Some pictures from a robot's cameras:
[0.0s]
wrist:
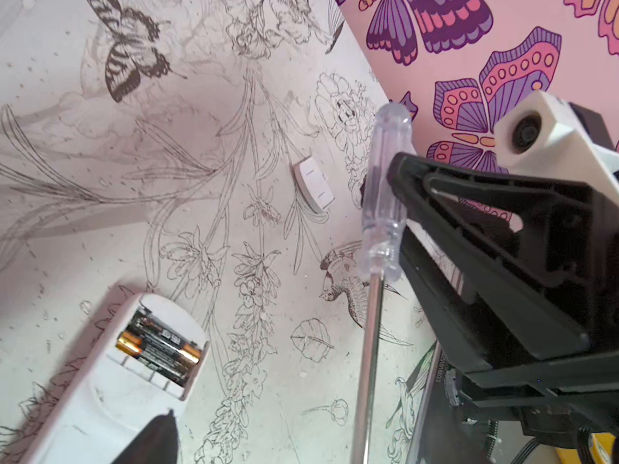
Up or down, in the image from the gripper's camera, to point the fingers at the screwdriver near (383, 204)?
up
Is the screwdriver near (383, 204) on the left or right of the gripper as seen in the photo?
right
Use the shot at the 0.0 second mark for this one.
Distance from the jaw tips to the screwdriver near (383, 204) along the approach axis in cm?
approx. 6.7 cm
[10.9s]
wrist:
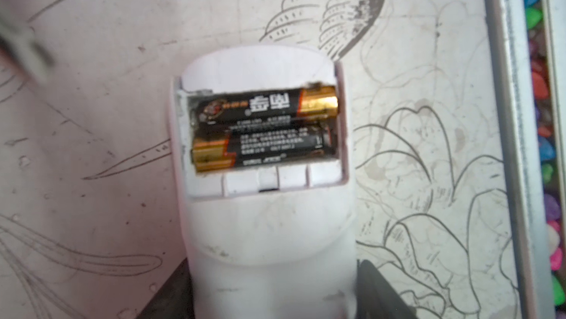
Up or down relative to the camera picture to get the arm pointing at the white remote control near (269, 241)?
up
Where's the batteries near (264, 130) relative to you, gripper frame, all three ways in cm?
left by 0.3 cm, up by 5.2 cm and forward by 0.8 cm
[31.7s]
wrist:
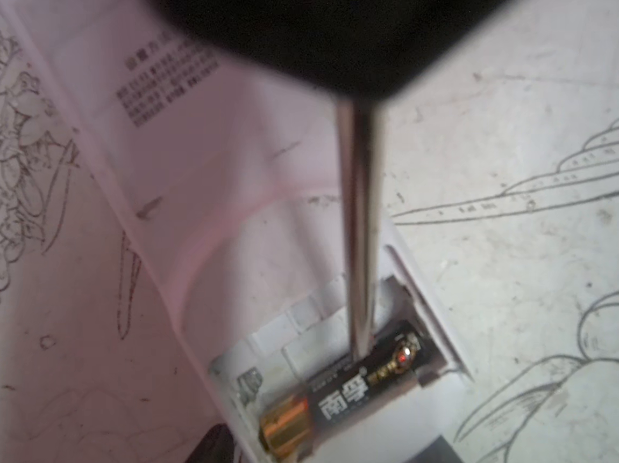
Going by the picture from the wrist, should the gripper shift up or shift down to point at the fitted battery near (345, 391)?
up
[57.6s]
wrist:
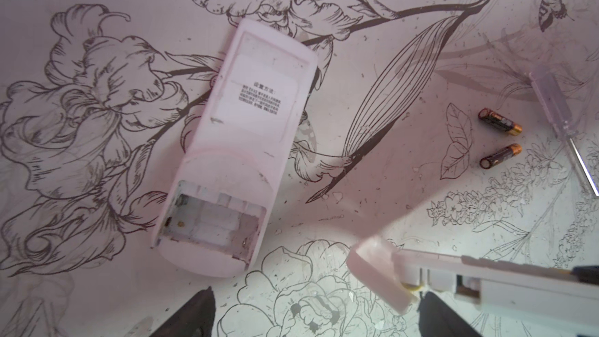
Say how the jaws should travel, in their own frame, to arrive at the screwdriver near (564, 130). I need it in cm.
right by 25.8 cm, up by 2.0 cm and forward by 16.4 cm
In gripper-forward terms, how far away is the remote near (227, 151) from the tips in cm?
approx. 6.4 cm
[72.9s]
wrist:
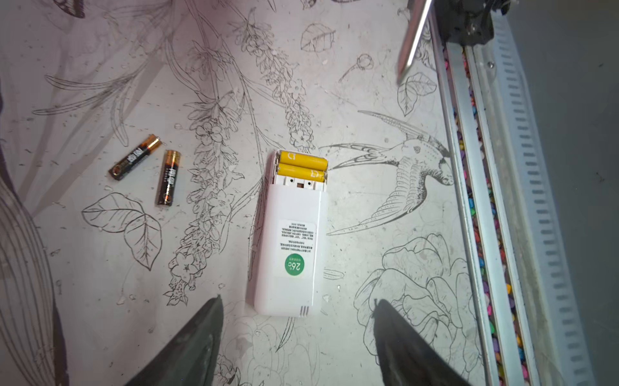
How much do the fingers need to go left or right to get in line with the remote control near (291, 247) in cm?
left by 0.3 cm
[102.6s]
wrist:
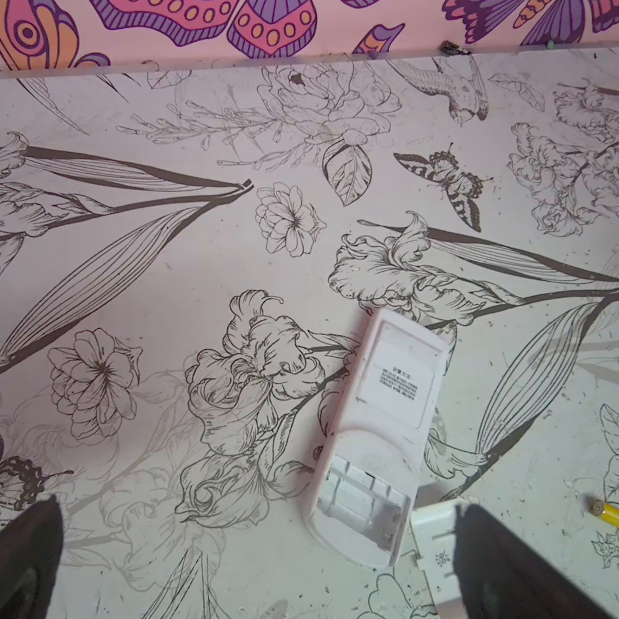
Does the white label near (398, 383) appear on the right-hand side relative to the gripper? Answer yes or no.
yes
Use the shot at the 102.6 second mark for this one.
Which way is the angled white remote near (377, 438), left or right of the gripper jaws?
right
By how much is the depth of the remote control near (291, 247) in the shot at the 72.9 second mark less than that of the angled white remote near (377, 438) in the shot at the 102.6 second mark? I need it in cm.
6.4 cm
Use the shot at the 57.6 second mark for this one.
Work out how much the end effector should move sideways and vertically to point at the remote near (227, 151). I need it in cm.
left by 4.9 cm and up by 3.8 cm
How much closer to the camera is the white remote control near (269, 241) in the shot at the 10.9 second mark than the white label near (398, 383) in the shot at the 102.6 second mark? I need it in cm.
18.3 cm
